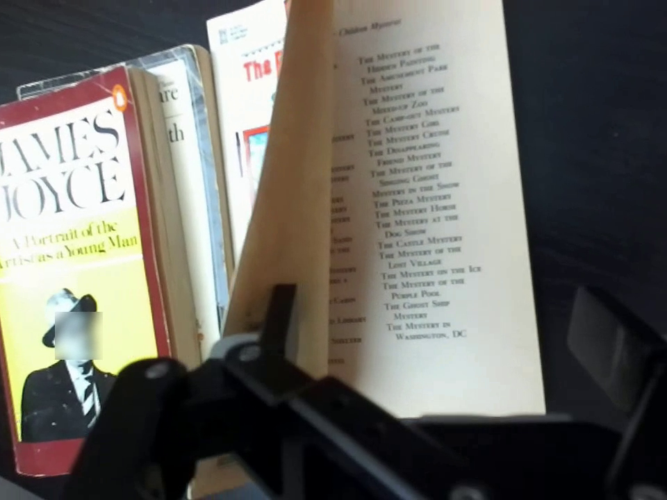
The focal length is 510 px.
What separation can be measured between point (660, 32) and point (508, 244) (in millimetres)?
102

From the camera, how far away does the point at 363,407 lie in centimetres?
9.0

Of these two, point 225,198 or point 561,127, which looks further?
point 225,198

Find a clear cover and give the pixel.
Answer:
(187, 174)

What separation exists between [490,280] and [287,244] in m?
0.102

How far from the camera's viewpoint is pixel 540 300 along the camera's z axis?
0.717 feet

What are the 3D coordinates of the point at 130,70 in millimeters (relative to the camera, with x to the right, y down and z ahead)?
(-90, -80, 227)

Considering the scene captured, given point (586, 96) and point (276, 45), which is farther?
point (276, 45)

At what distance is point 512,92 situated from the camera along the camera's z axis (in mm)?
217

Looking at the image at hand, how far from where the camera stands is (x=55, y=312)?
242 mm

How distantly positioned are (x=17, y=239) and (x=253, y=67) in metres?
0.141

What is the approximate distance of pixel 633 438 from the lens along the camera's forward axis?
0.265ft

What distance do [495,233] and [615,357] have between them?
3.63 inches

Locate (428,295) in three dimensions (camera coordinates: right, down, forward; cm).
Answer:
(4.2, 2.0, 22.6)

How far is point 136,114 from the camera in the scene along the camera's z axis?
0.226 meters

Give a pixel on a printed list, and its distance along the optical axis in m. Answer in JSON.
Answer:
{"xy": [431, 229], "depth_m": 0.225}

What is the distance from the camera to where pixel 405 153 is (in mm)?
227

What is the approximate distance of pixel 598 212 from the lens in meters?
0.211
